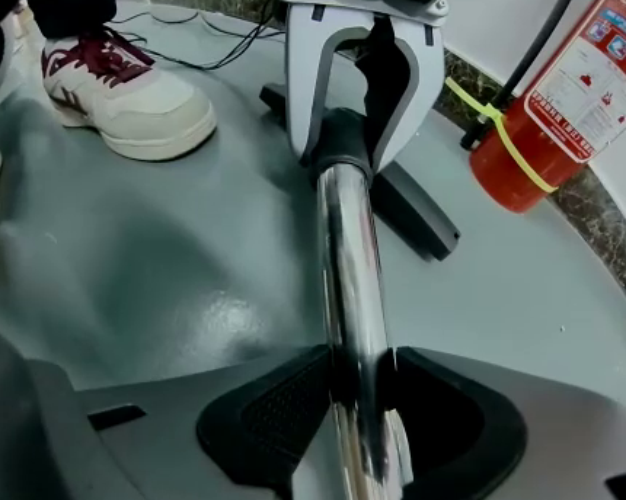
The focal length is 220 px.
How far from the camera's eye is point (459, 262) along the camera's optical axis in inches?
7.49

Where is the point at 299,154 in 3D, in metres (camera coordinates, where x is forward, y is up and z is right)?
(0.126, 0.057, -0.010)

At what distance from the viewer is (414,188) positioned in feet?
0.554

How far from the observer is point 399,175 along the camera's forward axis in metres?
0.168

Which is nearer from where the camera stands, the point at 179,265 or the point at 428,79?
the point at 428,79

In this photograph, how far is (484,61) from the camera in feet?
0.660

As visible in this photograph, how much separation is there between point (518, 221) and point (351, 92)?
0.324 metres

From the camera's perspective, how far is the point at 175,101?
17.1cm

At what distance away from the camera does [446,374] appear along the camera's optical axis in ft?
0.204

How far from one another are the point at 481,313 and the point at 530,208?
0.238m

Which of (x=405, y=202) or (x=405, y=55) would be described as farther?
(x=405, y=202)

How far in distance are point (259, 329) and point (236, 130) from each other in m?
0.208

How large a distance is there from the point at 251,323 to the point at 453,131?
1.310 ft

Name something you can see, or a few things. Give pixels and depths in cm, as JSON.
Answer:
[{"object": "wand", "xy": [345, 256], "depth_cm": 10.7}]

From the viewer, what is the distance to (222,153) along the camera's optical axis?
0.699ft

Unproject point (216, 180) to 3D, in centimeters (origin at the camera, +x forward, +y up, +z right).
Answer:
(19.9, 6.3, -9.2)

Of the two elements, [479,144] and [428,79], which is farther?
[479,144]

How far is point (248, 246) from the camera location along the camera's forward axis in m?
0.178
